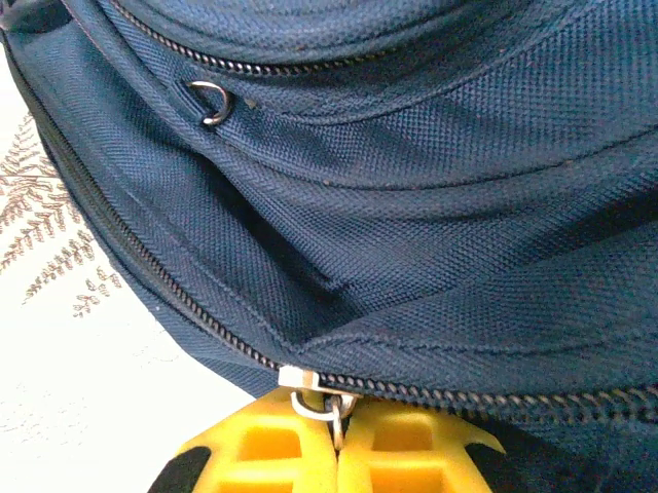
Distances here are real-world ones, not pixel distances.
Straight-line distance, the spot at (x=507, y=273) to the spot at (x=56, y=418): 0.139 m.
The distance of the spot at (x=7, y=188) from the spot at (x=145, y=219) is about 0.116 m.
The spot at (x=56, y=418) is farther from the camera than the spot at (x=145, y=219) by 0.036 m.
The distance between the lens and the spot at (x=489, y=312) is 0.063 m.
